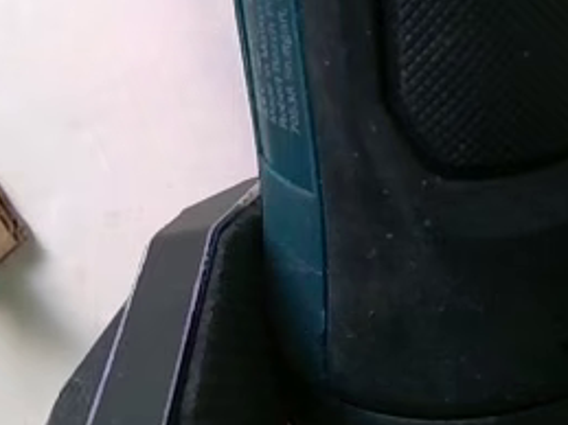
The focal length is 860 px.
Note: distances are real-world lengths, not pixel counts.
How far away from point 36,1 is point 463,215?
8.7cm

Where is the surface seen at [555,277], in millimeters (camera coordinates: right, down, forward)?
(23, 6, 72)

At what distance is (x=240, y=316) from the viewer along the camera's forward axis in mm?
78

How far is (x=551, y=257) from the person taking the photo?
0.233ft

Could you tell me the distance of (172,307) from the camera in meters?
0.073

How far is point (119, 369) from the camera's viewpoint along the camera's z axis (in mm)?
69

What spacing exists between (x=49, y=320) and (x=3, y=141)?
0.034 m

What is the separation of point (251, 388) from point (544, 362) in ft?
0.085

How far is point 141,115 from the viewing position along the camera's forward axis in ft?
0.423

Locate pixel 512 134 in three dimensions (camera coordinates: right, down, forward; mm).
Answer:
(18, -6, 66)

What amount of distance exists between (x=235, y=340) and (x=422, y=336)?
0.053ft

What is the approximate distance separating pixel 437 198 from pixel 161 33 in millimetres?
65

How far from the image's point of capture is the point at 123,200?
5.44 inches

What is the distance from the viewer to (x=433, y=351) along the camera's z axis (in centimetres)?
7.4

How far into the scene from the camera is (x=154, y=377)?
67 millimetres

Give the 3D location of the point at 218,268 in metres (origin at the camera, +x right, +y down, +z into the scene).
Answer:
(-0.006, 0.005, 0.077)

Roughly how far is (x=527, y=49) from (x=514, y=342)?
26mm

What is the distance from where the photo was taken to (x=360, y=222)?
7.1cm
